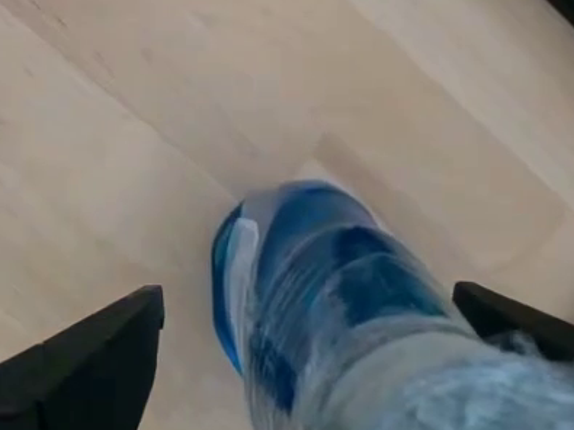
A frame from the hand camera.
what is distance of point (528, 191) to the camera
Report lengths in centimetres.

20.3 cm

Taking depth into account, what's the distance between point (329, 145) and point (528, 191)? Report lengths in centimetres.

8.8 cm

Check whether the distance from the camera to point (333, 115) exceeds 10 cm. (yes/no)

Yes

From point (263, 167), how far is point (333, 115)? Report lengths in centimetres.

3.5 cm

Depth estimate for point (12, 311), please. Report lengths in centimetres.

17.0 cm

